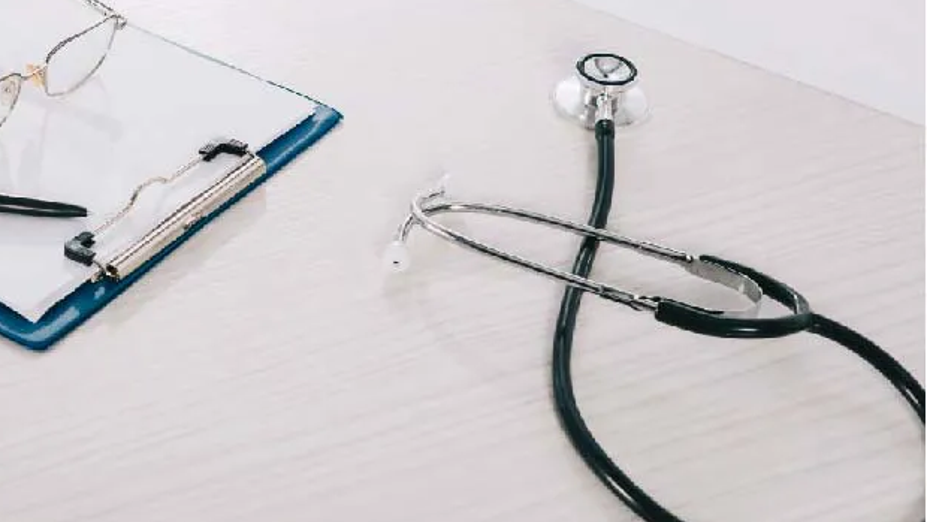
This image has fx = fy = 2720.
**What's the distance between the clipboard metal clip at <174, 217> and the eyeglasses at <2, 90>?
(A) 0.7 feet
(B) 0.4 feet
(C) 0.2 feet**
B

